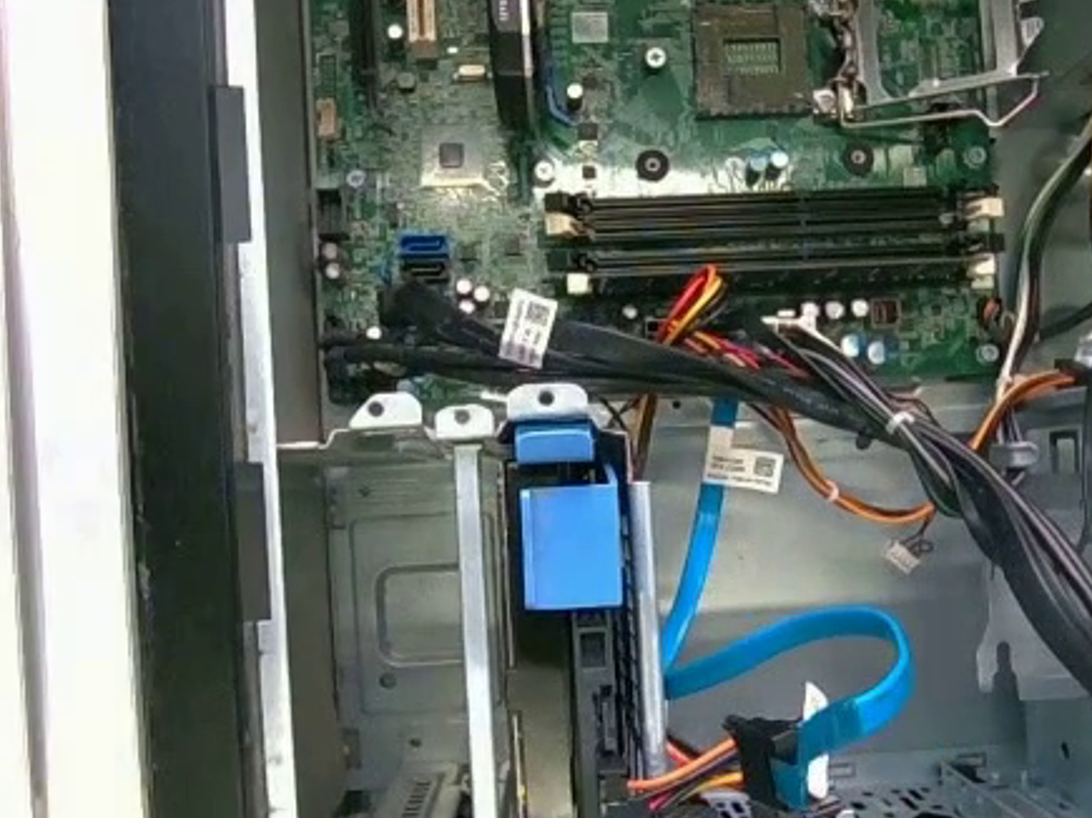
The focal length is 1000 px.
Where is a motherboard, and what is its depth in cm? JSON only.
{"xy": [606, 76], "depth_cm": 35.7}
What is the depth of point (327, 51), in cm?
35.2
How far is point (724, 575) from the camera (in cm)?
37.2
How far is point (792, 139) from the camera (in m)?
0.36
